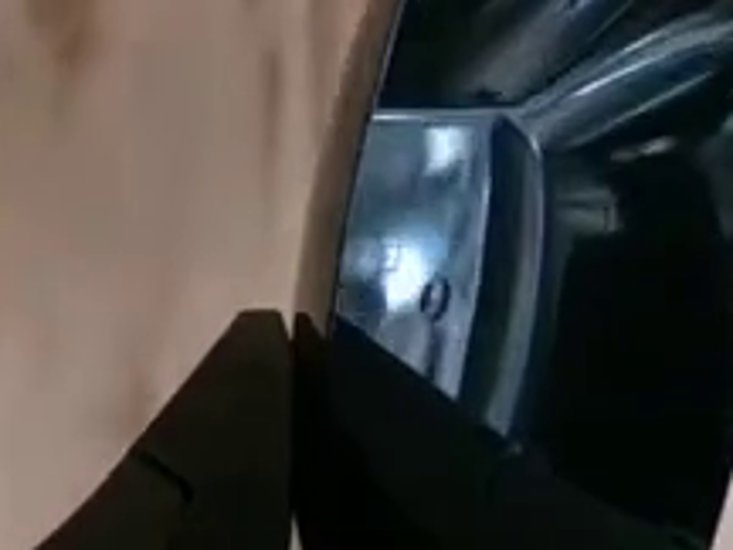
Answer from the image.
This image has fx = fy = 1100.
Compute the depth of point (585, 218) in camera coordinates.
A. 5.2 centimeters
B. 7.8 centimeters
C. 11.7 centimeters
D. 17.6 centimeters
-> C. 11.7 centimeters
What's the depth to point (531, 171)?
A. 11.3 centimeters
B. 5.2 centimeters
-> A. 11.3 centimeters
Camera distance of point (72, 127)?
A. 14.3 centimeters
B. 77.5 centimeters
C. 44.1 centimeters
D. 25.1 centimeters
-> D. 25.1 centimeters
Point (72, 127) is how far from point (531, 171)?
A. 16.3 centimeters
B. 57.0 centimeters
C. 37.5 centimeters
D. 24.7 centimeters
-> A. 16.3 centimeters
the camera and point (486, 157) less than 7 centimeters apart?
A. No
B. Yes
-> A. No
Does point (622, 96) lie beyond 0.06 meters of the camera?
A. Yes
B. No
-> A. Yes
